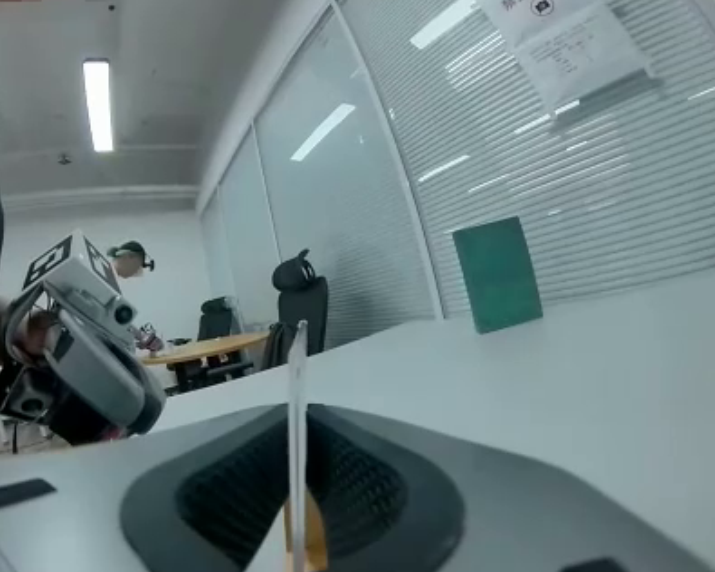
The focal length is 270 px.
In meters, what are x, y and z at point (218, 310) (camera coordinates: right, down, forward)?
(-1.626, 0.304, 2.927)

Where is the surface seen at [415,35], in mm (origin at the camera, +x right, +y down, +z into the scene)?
(270, -968, 841)

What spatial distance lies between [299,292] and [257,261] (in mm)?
1017

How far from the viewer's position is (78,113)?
1.836 m

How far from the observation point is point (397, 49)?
91.4cm

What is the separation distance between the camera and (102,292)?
0.536 feet

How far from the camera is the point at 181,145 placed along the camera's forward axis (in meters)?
2.879

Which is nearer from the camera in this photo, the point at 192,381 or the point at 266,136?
the point at 266,136

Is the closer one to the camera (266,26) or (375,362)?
(375,362)

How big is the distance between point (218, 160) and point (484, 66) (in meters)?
2.702

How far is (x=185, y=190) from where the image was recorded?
3.206 metres

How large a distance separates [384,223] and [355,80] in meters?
0.704

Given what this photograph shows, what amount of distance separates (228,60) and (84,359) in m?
3.176

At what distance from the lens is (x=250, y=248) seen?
220.2cm

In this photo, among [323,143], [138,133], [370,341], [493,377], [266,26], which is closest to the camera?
[493,377]

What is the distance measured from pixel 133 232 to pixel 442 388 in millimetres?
4208

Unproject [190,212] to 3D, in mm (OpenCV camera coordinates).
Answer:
(-2454, -1097, 3487)

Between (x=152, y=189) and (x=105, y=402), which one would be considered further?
(x=152, y=189)

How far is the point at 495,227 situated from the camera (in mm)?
656

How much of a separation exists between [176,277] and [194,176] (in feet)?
4.925

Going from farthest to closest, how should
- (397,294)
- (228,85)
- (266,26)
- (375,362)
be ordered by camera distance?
(228,85)
(266,26)
(397,294)
(375,362)

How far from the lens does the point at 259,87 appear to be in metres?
1.676

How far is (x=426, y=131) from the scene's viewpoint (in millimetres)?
933
